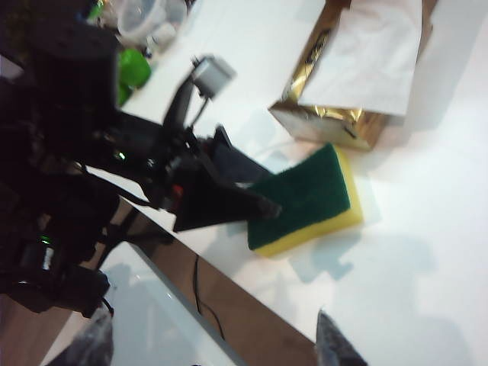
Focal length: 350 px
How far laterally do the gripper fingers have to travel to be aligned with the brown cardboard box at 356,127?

9.2 cm to the right, roughly.

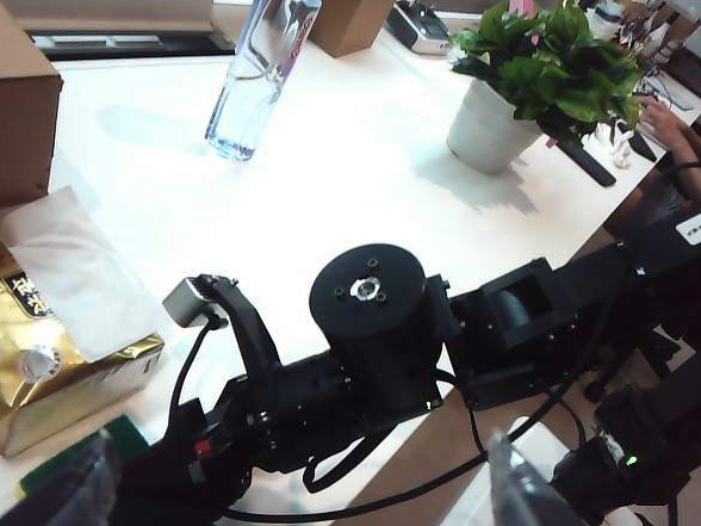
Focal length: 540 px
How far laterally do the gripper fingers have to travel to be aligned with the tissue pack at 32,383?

17.9 cm to the left, roughly.

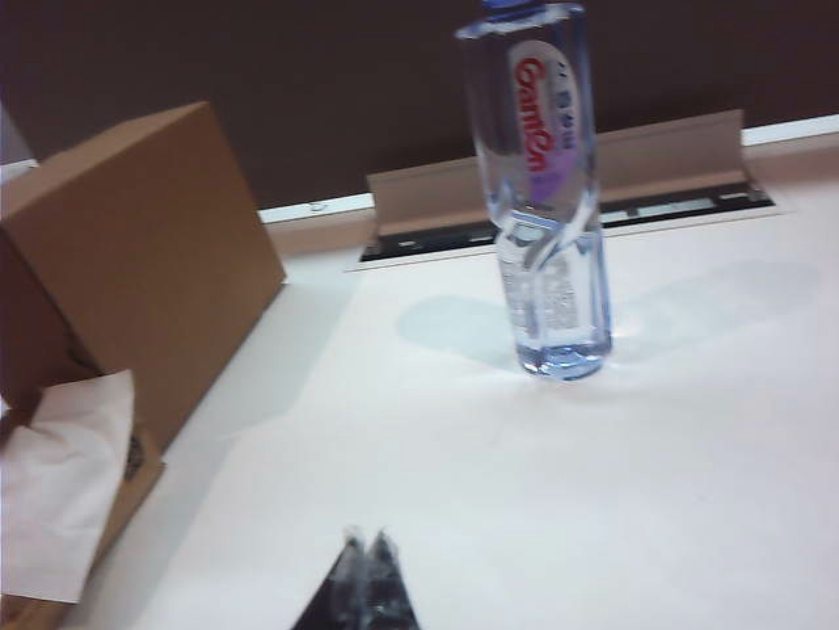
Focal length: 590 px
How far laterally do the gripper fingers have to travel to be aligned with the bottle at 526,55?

4.9 cm to the right, roughly.

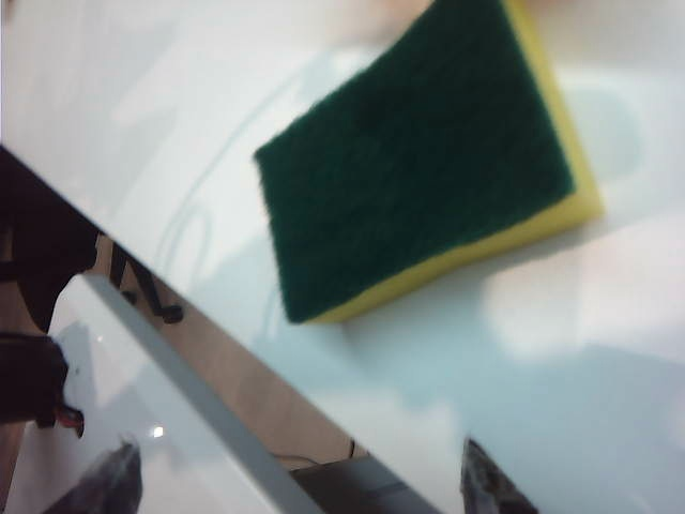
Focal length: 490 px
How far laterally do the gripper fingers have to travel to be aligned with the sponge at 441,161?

3.3 cm to the right, roughly.

